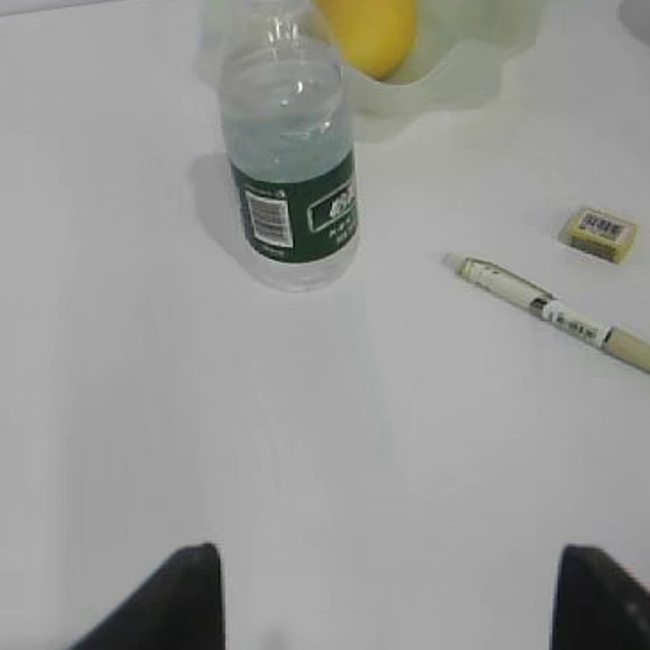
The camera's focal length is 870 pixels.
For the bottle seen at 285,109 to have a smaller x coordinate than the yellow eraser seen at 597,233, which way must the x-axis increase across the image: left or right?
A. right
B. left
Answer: A.
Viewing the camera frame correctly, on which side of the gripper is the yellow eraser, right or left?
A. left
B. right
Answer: B.
